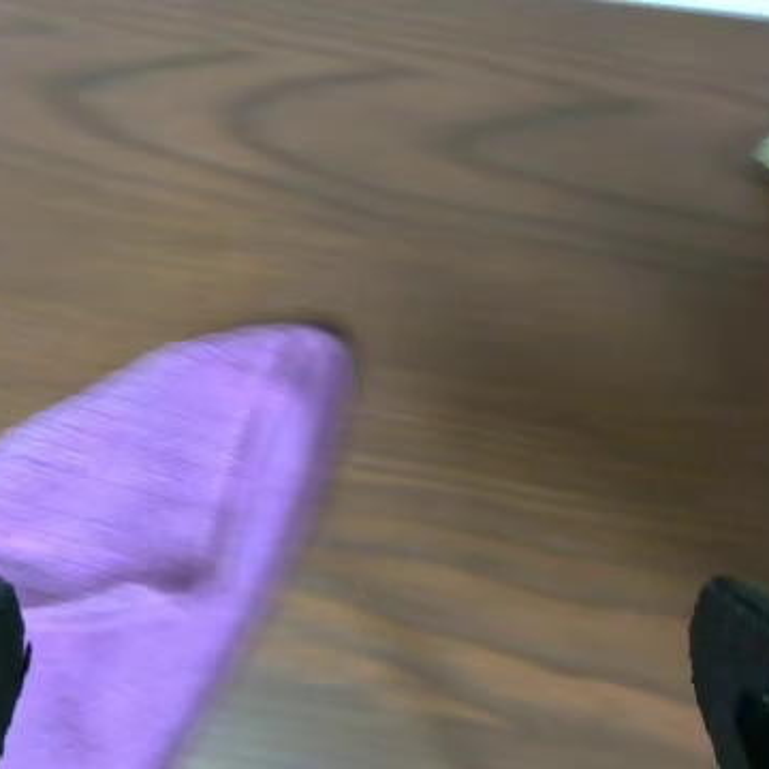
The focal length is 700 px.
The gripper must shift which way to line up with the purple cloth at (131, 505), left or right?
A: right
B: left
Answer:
B
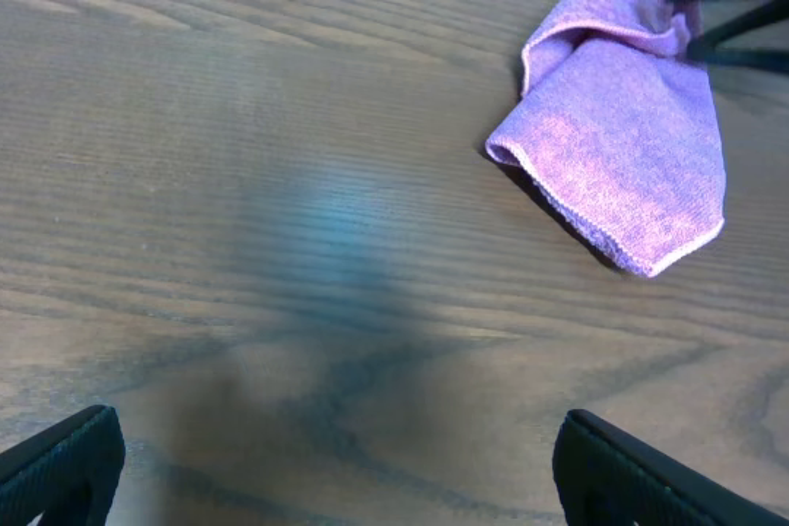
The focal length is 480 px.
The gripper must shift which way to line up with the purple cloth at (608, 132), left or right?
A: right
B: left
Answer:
A
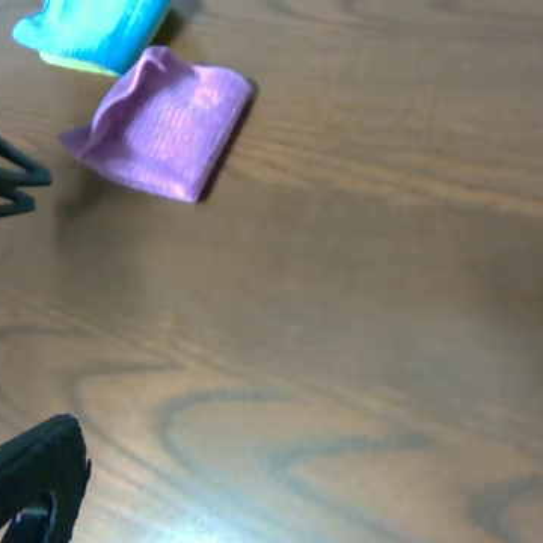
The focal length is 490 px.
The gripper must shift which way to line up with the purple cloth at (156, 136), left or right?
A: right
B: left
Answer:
B
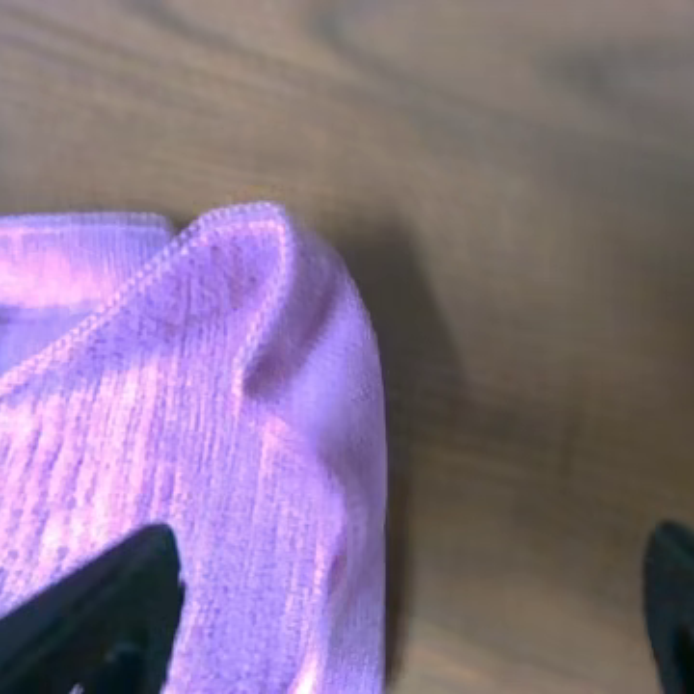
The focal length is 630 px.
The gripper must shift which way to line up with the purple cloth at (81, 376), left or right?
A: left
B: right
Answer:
A
